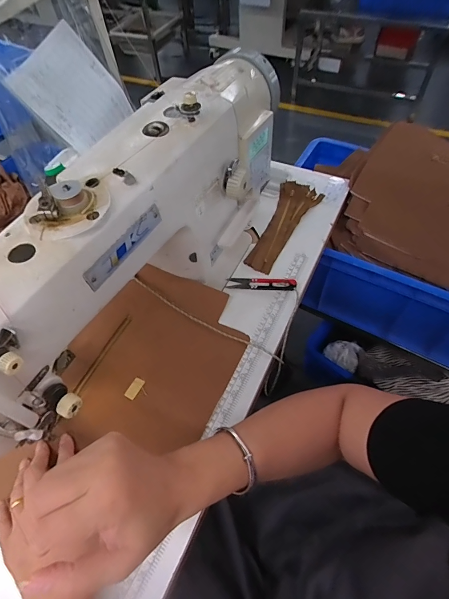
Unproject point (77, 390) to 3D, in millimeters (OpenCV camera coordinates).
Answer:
(-188, 116, 433)

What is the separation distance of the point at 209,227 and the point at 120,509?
1.153 ft

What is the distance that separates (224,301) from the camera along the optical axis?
0.494 meters

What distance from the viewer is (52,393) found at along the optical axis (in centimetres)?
31.0

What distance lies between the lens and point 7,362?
234mm

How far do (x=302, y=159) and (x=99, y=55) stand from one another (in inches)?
17.94

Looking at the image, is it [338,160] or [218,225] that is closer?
[218,225]

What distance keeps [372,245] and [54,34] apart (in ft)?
2.114

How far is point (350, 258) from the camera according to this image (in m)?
0.620

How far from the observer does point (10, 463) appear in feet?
1.298

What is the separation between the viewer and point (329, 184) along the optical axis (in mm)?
612

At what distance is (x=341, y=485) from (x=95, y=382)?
1.236ft

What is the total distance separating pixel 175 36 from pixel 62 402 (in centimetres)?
261.3

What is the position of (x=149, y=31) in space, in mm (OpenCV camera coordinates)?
(-431, -1529, 1941)

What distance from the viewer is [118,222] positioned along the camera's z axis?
31.4cm

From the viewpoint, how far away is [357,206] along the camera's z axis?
2.067 ft

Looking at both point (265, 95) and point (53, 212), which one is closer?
point (53, 212)

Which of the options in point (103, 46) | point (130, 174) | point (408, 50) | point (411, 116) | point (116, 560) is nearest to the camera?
point (116, 560)

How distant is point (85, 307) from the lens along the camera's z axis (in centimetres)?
31.0

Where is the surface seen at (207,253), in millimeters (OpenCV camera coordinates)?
(-25, -68, 506)

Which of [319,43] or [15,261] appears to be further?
[319,43]

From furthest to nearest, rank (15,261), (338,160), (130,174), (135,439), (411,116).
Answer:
1. (411,116)
2. (338,160)
3. (135,439)
4. (130,174)
5. (15,261)

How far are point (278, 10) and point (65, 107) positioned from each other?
1.828 m
